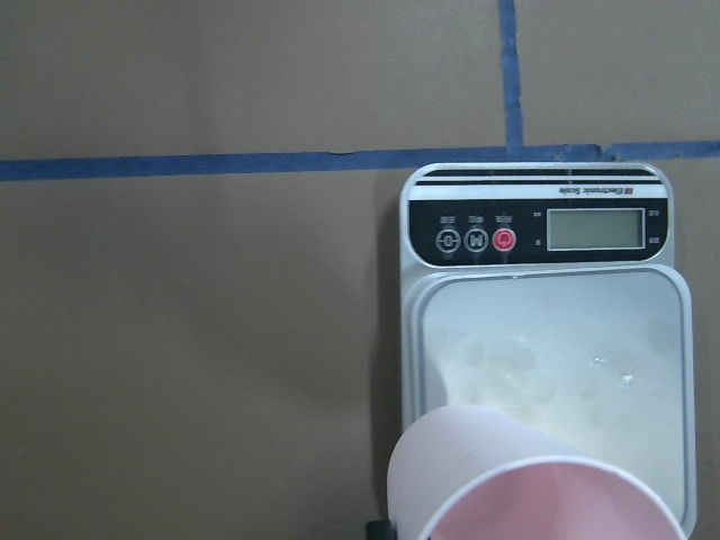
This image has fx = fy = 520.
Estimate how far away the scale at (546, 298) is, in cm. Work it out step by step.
Actual span ≈ 14.7 cm
Edges: (403, 351), (690, 346)
Span in the image = √((690 - 403)² + (351 - 346)²) = 287 px
Distance = focal length · actual span / span in the image = 520 · 14.7 / 287 = 26.6 cm
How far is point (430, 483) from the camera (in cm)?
17.6
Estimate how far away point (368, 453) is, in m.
0.280
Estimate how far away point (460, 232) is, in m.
0.262
